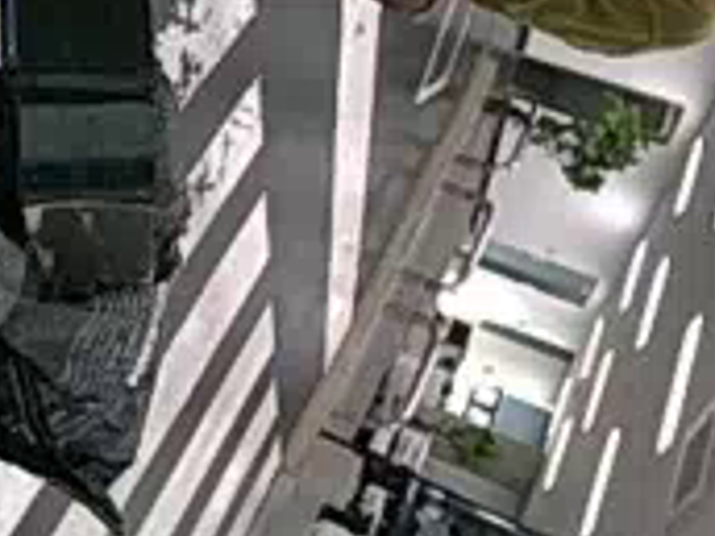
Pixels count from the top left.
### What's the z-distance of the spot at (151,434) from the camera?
3730 millimeters.

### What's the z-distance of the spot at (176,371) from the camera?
3752 millimeters.

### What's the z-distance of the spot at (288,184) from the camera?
4297 millimeters.

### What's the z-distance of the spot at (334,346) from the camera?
6841 millimeters.

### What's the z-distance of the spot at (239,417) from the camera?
4953 millimeters.

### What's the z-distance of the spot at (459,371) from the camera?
7475 millimeters.

